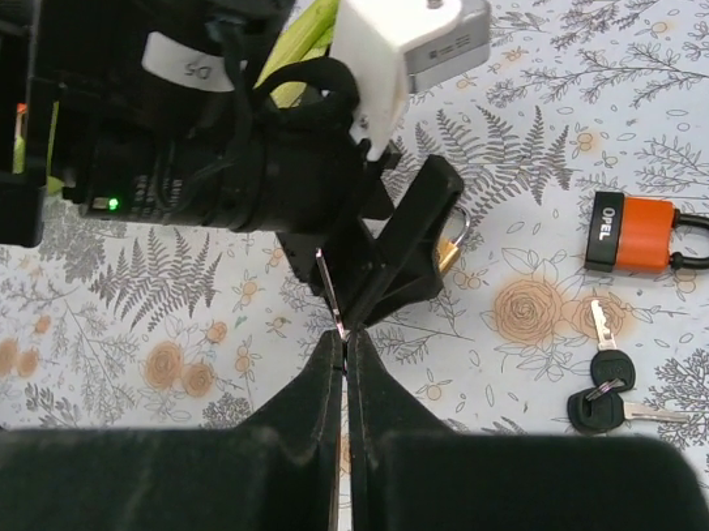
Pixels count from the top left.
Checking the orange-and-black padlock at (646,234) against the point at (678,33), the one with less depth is the orange-and-black padlock at (646,234).
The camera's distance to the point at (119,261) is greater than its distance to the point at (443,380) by seventeen centimetres.
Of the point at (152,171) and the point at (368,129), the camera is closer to the point at (152,171).
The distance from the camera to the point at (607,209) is thirty centimetres.
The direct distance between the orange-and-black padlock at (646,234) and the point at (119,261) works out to forty-four centimetres.
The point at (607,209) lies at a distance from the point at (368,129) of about sixteen centimetres.
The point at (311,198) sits twenty-four centimetres from the camera.
